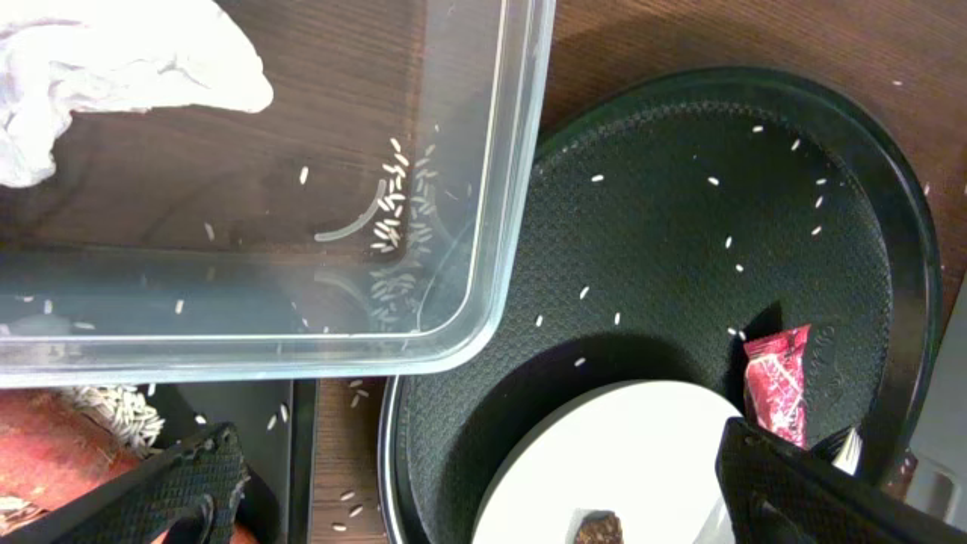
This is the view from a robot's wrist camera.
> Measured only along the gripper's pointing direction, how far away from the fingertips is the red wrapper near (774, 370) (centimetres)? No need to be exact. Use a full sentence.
Looking down the gripper's axis, the fingertips are behind the red wrapper near (774, 370) by 17 centimeters.
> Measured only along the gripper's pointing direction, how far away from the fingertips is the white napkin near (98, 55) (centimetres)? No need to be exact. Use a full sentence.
Looking down the gripper's axis, the fingertips are behind the white napkin by 11 centimeters.
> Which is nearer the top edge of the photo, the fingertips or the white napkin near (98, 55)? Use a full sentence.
The white napkin near (98, 55) is closer to the top edge than the fingertips.
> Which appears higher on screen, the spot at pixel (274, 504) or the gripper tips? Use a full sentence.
In the picture, the gripper tips appear higher than the spot at pixel (274, 504).
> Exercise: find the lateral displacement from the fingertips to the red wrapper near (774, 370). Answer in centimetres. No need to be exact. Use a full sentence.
Compared with the fingertips, the red wrapper near (774, 370) sits off to the side by 18 centimeters right.
